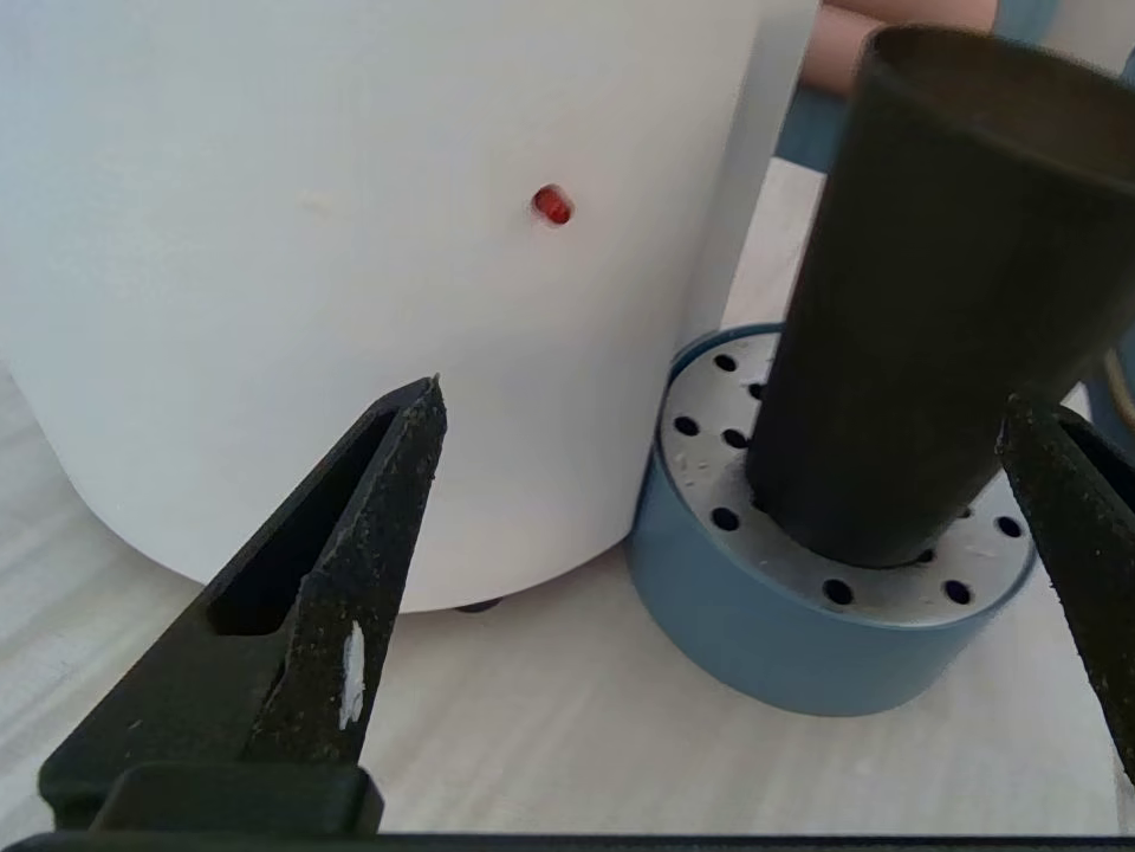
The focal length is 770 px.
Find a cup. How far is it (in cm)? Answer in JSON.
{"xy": [962, 297], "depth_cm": 14.3}
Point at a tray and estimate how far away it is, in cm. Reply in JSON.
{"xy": [797, 652], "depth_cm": 20.8}
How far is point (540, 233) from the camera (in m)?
0.14
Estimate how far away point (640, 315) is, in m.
0.17
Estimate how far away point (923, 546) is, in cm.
20.5
